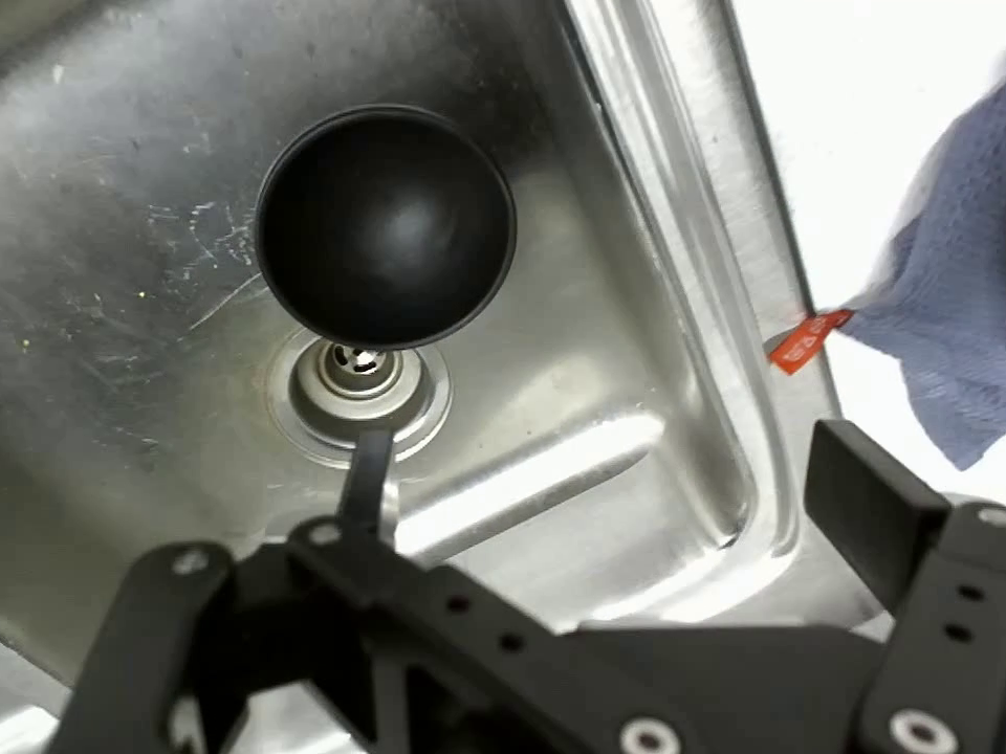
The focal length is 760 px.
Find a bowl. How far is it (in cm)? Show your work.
Location: (386, 229)
Endpoints: (287, 151), (480, 311)
Span in pixels = sqrt((480 - 287)^2 + (311 - 151)^2) = 251 px
Real span: about 12.1 cm
Distance = focal length * real span / span in pixels = 760 * 12.1 / 251 = 36.6 cm
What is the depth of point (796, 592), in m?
0.43
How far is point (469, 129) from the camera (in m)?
0.40
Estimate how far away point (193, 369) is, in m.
0.45
